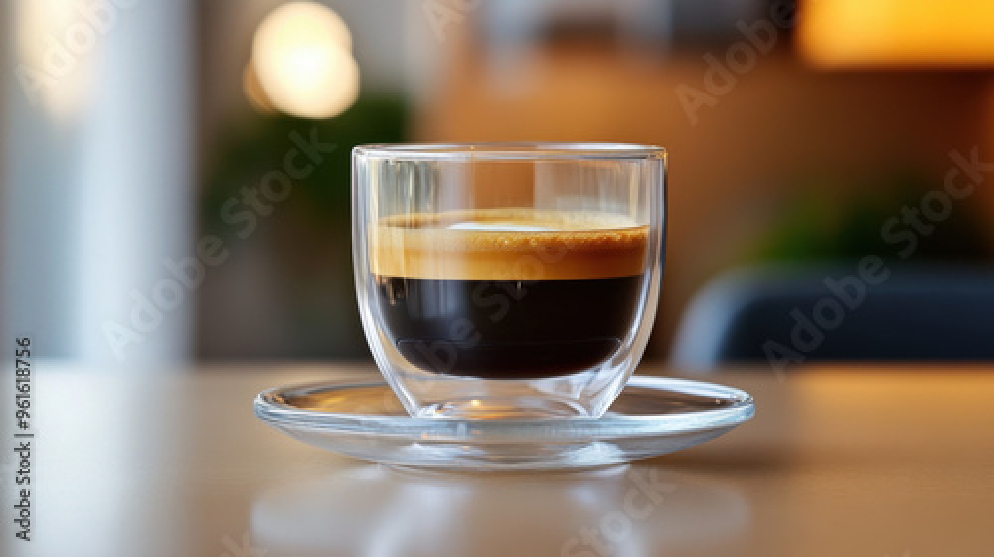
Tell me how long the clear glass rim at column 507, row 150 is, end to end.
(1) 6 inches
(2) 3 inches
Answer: 2
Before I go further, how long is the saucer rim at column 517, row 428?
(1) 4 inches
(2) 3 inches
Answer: 1
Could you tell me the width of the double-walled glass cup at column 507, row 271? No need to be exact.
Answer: 3 inches
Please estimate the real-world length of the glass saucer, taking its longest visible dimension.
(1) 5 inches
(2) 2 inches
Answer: 1
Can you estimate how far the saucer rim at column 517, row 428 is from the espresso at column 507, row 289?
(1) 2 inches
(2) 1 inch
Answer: 1
